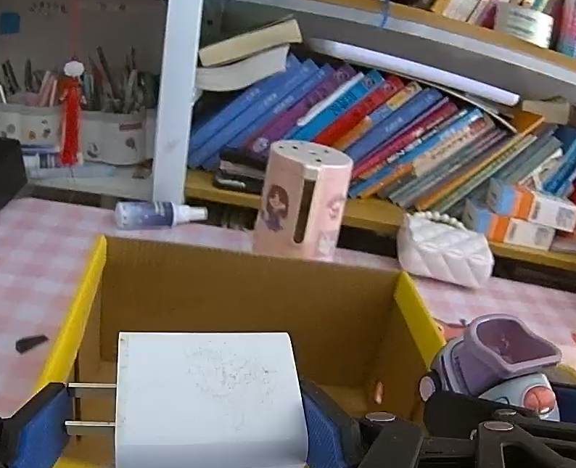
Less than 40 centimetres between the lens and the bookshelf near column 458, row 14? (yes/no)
no

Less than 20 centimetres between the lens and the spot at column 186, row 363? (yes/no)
yes

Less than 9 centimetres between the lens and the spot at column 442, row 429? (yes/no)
no

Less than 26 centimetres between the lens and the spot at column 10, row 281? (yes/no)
no

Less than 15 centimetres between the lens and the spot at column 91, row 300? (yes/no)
no

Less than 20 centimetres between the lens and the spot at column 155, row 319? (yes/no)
no

